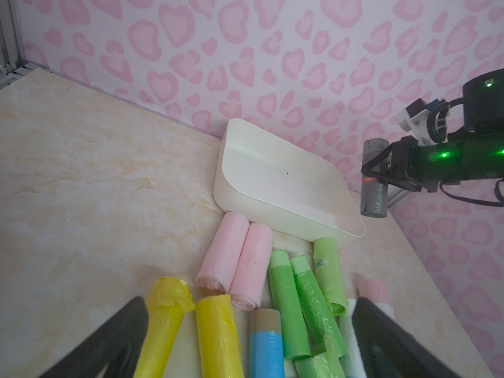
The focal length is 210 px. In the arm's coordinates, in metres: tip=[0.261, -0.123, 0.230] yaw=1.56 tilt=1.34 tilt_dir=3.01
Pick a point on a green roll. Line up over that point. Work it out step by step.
Green roll: at (286, 303)
Spot straight below the gripper: below the picture
Offset right in the picture ≈ 0.155 m
Offset up in the picture ≈ 0.091 m
Picture right, in the arm's axes = (cos(yaw), sin(yaw)) = (cos(1.56), sin(1.56)) = (0.011, 1.000)
Picture up, in the arm's axes = (-sin(yaw), cos(yaw)) = (-1.000, 0.011)
Move = offset right * picture right + offset up * picture up = 0.155 * (0.011, 1.000) + 0.091 * (-1.000, 0.011) = (-0.089, 0.156) m
Target = tip + move = (0.261, -0.123) + (-0.089, 0.156) = (0.172, 0.033) m
Distance to move = sqrt((-0.089)^2 + 0.156^2) = 0.180 m
Lined up to begin with (within 0.02 m)? 0.180 >= 0.02, so no
